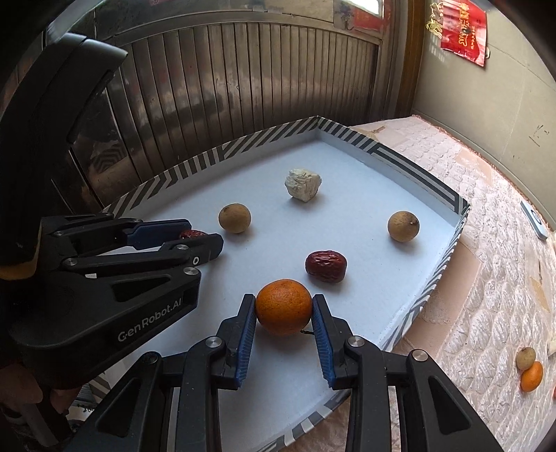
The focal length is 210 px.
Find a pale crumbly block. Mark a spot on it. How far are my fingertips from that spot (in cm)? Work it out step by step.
Where the fingertips would meet: pixel (281, 306), depth ≈ 12.9 cm
Pale crumbly block: pixel (303, 185), depth ≈ 17.4 cm
Ahead = object depth - fingertip depth = 17.4 - 12.9 = 4.5 cm
Right of the fingertips ≈ 1.9 cm
Down from the fingertips ≈ -8.8 cm
Straight-line distance = √(ahead² + right² + down²) = √(4.5² + 1.9² + (-8.8)²) = 10.1 cm
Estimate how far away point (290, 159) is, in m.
0.238
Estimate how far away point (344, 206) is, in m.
0.189
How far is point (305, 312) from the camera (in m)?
0.106
